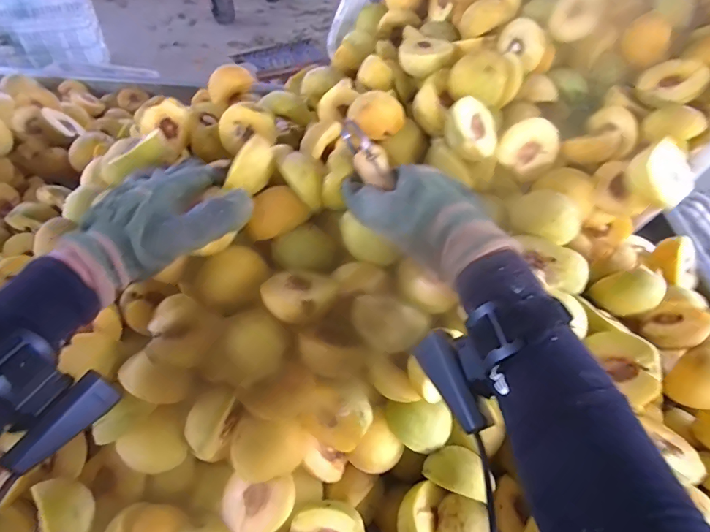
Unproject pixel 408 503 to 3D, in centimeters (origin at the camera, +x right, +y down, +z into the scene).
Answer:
(4.5, 20.0, 35.9)

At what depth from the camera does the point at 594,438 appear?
0.659 feet

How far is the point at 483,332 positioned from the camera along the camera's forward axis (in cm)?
25.8

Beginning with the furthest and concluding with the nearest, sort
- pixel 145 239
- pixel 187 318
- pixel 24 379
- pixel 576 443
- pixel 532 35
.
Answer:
pixel 532 35
pixel 187 318
pixel 145 239
pixel 24 379
pixel 576 443

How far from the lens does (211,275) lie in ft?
1.133

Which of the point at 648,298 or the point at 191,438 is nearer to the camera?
the point at 191,438

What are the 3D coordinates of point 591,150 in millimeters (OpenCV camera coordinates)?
(247, -121, 443)

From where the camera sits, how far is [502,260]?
0.269 m

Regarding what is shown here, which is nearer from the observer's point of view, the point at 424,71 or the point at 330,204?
the point at 330,204

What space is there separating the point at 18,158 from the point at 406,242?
57.0cm

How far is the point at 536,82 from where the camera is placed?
472mm

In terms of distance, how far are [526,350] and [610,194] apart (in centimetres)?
29.4

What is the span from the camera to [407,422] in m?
0.377

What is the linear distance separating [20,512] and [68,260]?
0.219 meters

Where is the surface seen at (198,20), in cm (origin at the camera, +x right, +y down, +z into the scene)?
(-86.4, -135.8, 235.2)

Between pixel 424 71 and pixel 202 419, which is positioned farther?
pixel 424 71

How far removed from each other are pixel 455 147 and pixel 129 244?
1.005 ft

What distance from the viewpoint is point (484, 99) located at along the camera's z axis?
0.457 metres

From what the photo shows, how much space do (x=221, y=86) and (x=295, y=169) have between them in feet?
0.826

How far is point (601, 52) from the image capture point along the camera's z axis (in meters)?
0.482

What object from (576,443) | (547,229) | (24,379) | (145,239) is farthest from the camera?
(547,229)

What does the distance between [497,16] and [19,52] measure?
1845 millimetres

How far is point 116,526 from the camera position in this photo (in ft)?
1.074
